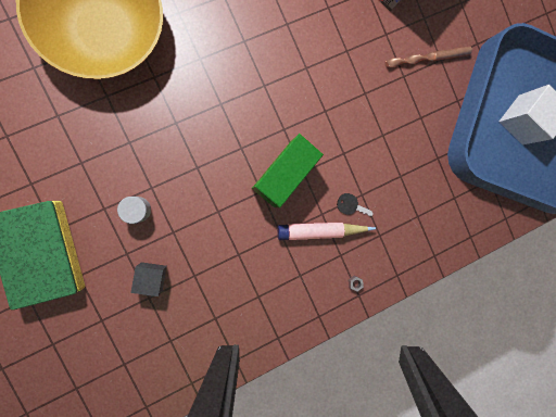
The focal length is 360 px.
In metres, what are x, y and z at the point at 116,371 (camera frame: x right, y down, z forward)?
(-0.185, 0.187, 0.413)

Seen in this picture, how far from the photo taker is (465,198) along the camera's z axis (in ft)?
1.557

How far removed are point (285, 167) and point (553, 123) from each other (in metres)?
0.335

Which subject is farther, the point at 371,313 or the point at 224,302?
the point at 371,313

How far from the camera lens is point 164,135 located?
1.366ft

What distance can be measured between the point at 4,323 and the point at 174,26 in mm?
381

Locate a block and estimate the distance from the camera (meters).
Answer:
(287, 171), 0.385 meters

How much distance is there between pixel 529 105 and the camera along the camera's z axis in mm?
439

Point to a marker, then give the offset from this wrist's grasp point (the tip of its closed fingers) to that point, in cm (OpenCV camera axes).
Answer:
[318,230], offset (3.3, -2.6, 29.7)

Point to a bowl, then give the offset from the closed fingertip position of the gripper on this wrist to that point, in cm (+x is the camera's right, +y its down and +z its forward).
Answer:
[91,34], offset (-22.1, -24.5, 27.0)

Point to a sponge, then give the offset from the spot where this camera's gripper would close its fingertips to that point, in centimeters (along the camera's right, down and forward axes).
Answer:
(37,255), offset (-26.4, -0.3, 24.3)

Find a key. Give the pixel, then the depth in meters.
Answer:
(351, 204), 0.448 meters

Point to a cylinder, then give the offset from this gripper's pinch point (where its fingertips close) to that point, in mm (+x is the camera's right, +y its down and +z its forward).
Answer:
[134,210], offset (-169, -50, 256)

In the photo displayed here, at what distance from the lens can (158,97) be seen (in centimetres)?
41.5

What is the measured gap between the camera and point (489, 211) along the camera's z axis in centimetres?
48.0

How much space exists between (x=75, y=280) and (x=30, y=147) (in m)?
0.155

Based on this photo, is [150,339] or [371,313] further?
[371,313]

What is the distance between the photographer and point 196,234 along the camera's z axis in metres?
0.423

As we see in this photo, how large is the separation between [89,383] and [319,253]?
30.4cm

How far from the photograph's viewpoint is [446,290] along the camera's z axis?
1.140 meters

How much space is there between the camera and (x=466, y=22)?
471 millimetres

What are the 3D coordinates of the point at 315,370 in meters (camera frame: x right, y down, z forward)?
(0.112, 0.487, 1.080)

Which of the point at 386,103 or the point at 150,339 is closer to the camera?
the point at 150,339
